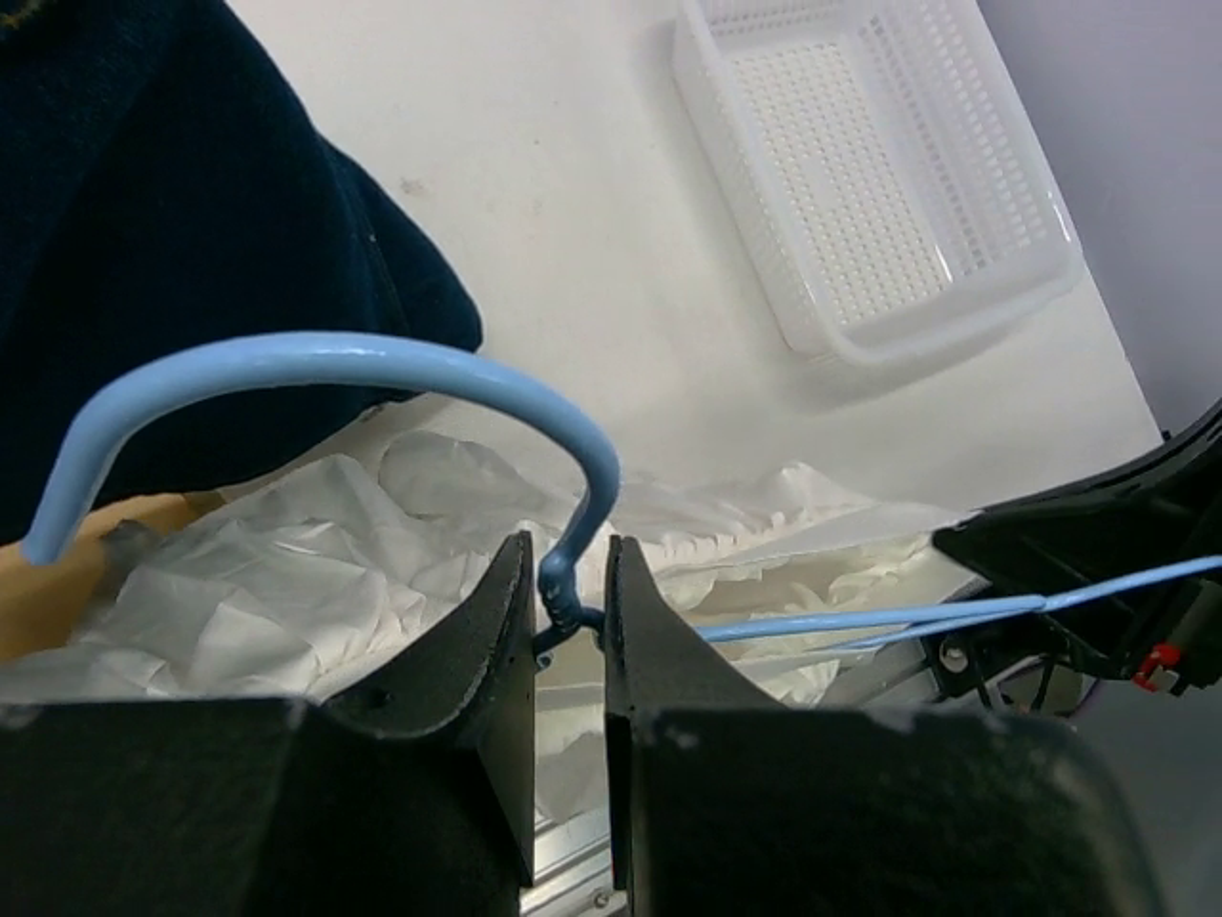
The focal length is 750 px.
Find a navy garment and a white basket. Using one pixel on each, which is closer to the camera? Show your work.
Navy garment: pixel (180, 211), depth: about 18.4 cm
White basket: pixel (863, 125), depth: about 69.2 cm
Compare the depths: 18.4 < 69.2
Closer: navy garment
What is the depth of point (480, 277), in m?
0.564
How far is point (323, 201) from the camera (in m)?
0.212
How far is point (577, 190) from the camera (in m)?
0.599
